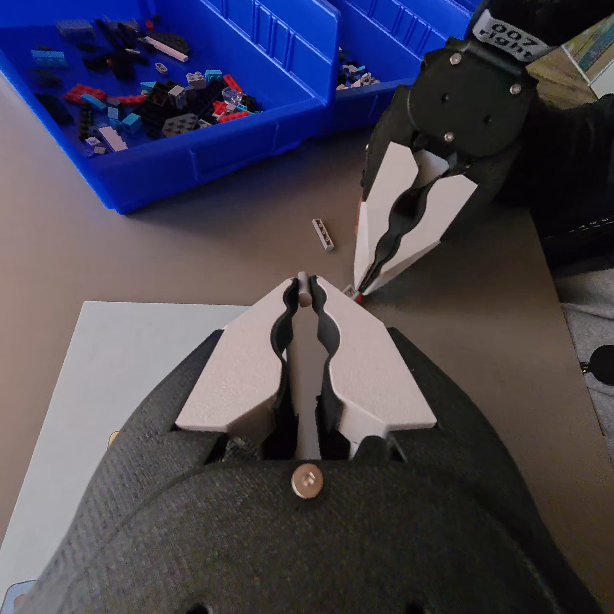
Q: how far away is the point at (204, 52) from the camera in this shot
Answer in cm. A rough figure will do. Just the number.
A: 29
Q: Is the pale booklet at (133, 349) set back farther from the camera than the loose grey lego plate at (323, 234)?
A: no
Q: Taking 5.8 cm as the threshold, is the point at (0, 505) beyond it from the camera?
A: yes
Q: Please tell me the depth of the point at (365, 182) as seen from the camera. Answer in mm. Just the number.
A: 176
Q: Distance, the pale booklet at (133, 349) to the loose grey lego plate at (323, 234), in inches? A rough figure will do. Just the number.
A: 7
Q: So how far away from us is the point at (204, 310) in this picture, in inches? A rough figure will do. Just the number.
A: 7
